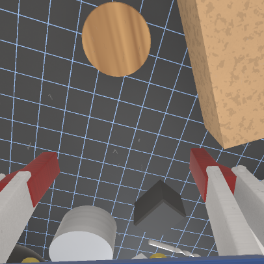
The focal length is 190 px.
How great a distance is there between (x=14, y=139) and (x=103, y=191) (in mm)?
80

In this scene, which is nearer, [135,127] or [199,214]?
[135,127]

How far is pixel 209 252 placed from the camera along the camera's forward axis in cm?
19.3

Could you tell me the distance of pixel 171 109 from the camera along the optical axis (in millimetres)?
139

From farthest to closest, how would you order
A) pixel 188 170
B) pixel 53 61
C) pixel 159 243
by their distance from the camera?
pixel 159 243, pixel 188 170, pixel 53 61

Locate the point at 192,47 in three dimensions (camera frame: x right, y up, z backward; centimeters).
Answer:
(3.6, 4.9, -10.9)

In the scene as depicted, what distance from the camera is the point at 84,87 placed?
0.445ft

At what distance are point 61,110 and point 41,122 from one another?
1.8 cm

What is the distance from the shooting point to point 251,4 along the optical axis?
8.1cm

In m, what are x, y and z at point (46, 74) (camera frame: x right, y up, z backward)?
(-0.057, 0.039, -0.133)

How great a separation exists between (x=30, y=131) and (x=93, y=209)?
0.270 ft

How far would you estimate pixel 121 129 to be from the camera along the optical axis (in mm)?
146

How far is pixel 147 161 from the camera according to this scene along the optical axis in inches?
6.14

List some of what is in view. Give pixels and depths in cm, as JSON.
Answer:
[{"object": "cylinder", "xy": [116, 39], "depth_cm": 9.3}, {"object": "block", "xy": [159, 210], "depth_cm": 14.2}]

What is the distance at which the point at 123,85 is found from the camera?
13.4cm

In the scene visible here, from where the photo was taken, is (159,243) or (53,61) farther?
(159,243)

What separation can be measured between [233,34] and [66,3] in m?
0.097

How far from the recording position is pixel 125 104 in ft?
0.455
